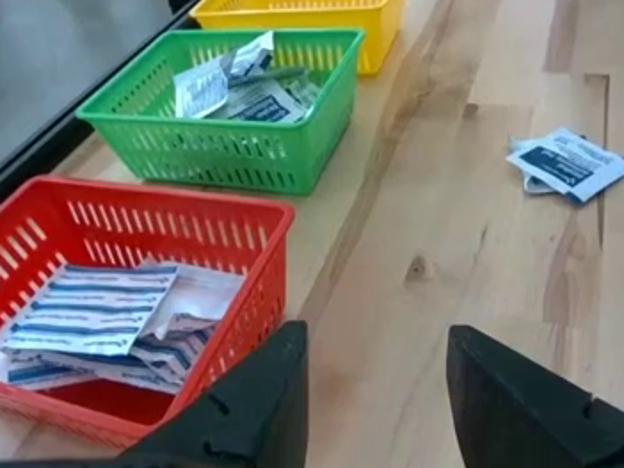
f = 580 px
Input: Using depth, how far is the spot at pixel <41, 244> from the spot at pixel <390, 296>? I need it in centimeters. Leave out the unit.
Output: 18.0
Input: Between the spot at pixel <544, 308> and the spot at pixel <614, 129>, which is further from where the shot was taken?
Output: spot at pixel <614, 129>
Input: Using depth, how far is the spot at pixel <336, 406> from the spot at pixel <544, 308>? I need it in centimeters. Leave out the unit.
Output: 10.2
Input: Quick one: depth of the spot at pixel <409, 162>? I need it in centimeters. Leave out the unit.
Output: 34.7
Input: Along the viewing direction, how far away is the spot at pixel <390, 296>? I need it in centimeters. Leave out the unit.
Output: 27.4
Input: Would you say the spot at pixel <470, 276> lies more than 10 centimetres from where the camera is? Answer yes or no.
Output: Yes
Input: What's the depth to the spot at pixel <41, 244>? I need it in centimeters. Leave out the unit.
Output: 30.0
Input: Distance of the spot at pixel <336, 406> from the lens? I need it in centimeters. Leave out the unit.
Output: 23.6
